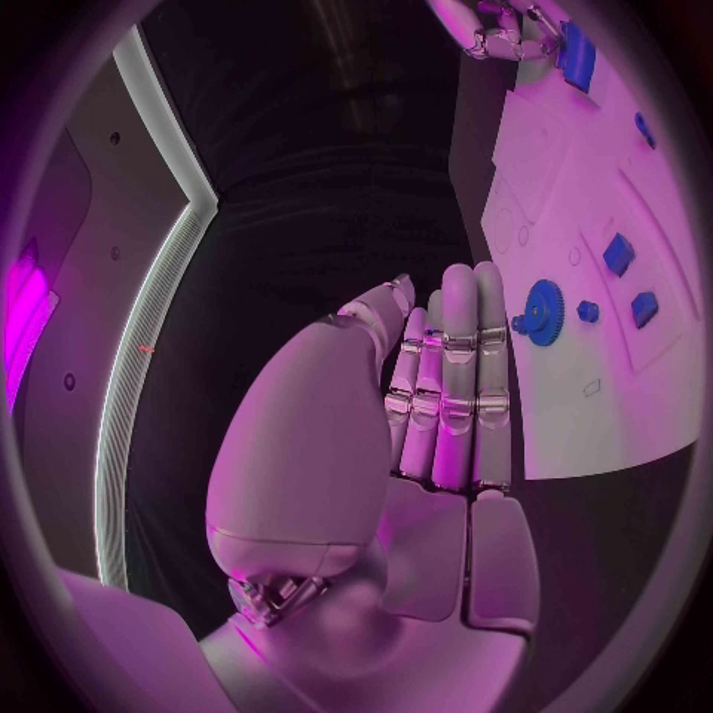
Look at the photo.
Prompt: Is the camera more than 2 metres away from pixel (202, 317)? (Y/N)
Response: N

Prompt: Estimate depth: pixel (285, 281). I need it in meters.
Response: 0.886

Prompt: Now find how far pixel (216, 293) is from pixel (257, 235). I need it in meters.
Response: 0.367

